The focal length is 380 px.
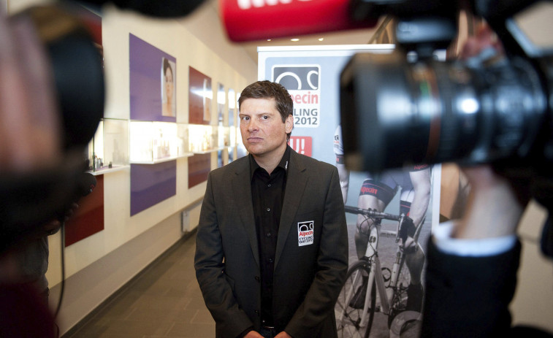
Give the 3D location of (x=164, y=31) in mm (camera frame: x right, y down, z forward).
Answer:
(-1244, -1528, 4262)

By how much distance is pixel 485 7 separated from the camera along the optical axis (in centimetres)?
47

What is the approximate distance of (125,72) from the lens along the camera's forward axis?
3.38m

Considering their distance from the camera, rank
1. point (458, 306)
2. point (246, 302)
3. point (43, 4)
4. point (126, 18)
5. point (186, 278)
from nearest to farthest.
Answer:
point (43, 4) → point (458, 306) → point (246, 302) → point (126, 18) → point (186, 278)

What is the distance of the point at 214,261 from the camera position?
1.59 metres

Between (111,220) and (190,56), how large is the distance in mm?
2734

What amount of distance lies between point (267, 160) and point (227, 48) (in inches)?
260

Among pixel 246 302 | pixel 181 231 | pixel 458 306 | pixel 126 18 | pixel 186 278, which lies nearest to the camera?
pixel 458 306

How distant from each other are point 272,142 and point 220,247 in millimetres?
492

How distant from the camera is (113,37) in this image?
10.3 feet

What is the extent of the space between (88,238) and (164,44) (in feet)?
7.79

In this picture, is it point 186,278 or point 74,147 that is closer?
point 74,147

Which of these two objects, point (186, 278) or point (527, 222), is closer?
point (527, 222)

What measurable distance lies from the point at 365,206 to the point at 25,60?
2.19 m

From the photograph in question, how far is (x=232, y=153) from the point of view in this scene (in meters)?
8.84

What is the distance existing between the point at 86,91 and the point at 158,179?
398 cm

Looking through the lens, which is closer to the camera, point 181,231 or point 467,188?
point 467,188

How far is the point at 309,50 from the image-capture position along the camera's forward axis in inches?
92.5

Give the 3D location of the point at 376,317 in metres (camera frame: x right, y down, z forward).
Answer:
(0.63, 0.93, 2.40)

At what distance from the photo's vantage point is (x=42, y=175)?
0.38 m

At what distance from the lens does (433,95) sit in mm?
491

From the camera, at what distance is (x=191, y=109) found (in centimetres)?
531

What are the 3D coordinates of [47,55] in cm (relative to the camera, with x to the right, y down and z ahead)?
(-23, -11, 38)
